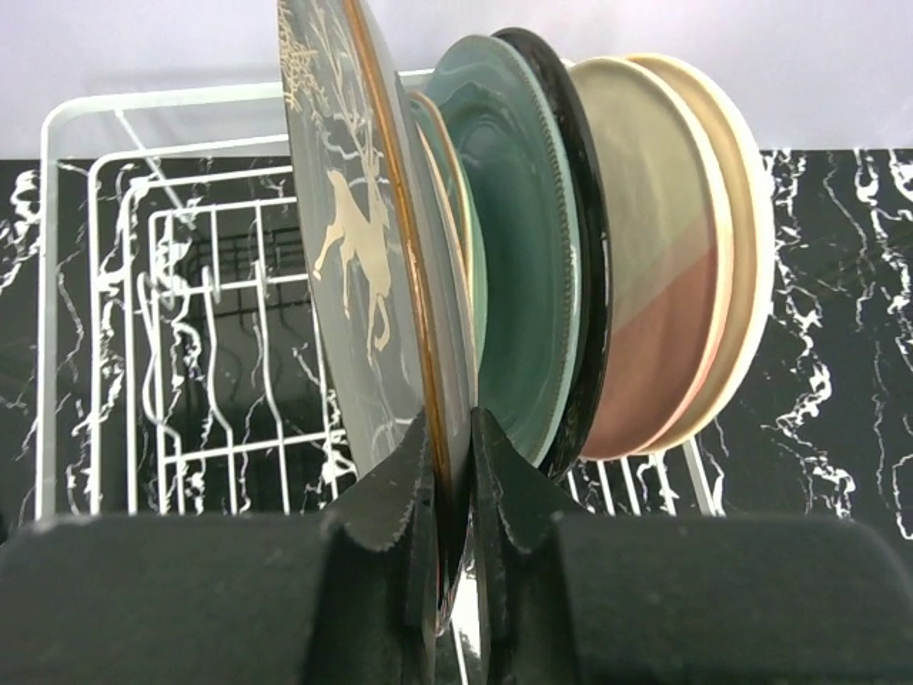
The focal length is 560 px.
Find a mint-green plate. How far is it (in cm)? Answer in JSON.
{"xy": [487, 93], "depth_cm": 24.3}
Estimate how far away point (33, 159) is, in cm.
41.4
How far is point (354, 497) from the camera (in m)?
0.087
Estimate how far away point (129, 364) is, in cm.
37.6
